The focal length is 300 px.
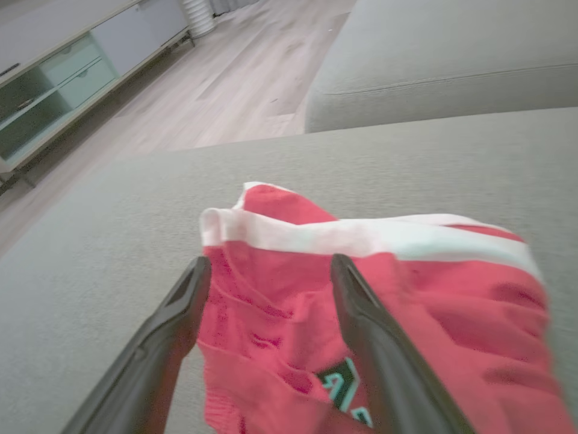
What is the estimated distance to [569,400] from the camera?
0.123 meters

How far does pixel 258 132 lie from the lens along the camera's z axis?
4.093ft

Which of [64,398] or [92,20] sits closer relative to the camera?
[64,398]

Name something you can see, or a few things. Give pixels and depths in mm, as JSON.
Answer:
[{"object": "low cabinet", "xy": [37, 90], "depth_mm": 1817}]

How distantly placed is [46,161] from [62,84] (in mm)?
536

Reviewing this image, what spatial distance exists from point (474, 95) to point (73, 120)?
2349 millimetres

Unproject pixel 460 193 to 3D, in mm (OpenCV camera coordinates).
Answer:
(122, -16, 221)

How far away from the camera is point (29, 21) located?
1.816m

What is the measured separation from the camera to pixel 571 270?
6.36 inches

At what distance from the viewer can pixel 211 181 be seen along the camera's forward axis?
0.342 metres

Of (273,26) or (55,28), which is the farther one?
(273,26)

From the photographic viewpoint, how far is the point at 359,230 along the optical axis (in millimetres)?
149

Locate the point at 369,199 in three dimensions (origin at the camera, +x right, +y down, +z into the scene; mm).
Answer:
(63, -13, 241)

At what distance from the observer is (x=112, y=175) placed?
465 millimetres

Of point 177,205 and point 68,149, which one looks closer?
point 177,205

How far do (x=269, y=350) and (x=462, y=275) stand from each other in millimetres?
86

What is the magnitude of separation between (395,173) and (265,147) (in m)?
0.173

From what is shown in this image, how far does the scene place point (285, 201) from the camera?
17.0cm
